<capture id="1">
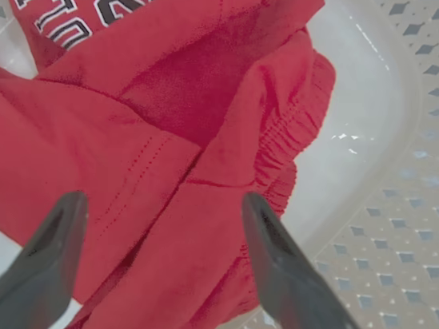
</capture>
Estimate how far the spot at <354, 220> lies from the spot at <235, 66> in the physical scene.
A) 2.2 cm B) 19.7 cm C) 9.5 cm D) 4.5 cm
C
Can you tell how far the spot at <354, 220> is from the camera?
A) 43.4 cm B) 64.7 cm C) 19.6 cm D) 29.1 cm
C
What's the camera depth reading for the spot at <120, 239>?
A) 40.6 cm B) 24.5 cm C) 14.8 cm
C
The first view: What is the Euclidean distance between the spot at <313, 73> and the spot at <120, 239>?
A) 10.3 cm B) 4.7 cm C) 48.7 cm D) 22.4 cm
A
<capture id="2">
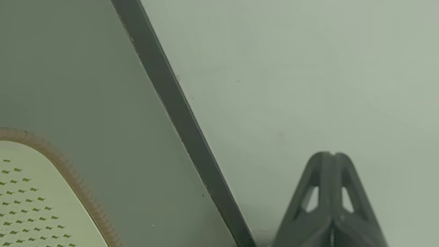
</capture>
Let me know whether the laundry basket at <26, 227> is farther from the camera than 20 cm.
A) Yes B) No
A
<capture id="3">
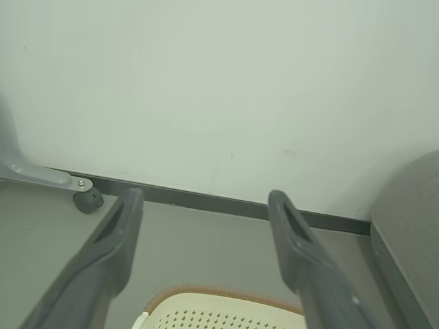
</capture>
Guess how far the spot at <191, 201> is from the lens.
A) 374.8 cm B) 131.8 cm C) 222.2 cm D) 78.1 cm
D
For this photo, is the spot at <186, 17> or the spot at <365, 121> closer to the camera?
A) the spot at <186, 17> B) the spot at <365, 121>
A
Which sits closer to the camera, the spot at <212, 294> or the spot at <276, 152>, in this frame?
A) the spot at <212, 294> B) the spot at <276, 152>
A
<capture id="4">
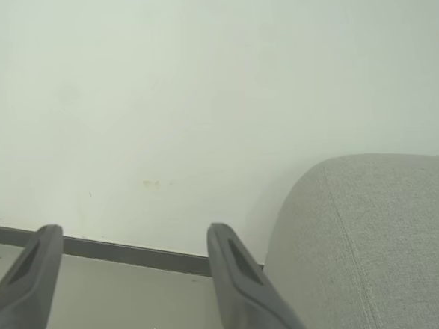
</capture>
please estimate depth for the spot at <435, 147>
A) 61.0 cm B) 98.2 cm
A
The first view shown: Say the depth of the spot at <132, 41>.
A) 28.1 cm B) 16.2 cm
B
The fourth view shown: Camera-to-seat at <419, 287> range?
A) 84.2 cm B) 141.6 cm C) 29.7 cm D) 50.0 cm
C
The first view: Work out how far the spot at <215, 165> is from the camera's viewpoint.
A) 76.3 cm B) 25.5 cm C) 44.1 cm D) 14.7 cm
D
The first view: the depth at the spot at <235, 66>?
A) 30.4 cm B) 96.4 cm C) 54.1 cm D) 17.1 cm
D
